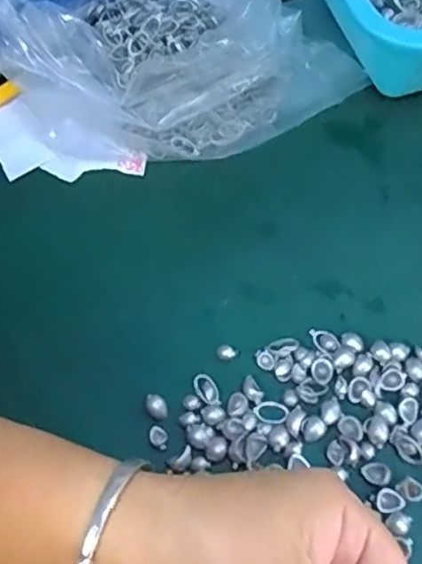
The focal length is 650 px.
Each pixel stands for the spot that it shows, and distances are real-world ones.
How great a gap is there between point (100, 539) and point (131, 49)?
0.866 feet

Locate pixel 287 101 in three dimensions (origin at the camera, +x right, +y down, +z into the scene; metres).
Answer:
(0.046, -0.107, 0.382)

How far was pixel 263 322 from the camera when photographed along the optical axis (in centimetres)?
32.7

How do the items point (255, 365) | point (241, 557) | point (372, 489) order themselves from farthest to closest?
1. point (255, 365)
2. point (372, 489)
3. point (241, 557)

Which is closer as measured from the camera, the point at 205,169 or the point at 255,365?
the point at 255,365

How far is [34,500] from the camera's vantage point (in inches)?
8.87

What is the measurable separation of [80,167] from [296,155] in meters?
0.125

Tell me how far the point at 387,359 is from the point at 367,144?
5.35 inches

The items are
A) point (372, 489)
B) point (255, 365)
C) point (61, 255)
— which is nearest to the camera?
point (372, 489)

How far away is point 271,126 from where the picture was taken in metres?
0.381

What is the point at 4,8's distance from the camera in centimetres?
33.5

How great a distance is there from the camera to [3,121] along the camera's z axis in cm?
39.0

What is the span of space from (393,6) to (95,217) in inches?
9.14

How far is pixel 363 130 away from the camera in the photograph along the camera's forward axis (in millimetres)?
382

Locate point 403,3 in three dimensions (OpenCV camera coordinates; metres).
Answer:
(0.124, -0.179, 0.410)

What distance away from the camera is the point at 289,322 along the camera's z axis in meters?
0.327

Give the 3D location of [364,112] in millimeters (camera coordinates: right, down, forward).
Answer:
(92, -102, 386)

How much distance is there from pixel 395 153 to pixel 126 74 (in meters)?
0.160

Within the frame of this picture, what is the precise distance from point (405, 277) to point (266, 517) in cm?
17.2

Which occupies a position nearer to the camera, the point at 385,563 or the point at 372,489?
the point at 385,563

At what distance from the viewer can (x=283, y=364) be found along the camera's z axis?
0.313 meters

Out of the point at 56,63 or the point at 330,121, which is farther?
the point at 330,121

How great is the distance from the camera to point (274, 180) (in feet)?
1.211
